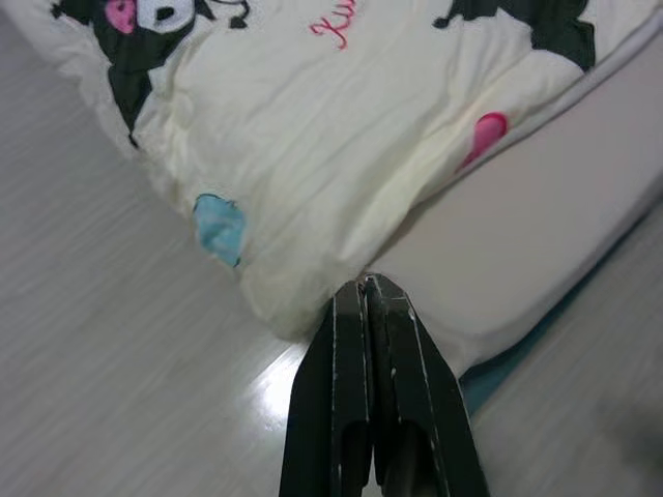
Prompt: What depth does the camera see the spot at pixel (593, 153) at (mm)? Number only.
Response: 440

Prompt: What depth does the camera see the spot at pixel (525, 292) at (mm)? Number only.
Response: 407

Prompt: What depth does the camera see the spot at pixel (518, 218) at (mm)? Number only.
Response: 420

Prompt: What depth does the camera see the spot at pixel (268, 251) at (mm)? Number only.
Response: 432

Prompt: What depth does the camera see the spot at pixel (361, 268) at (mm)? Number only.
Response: 397

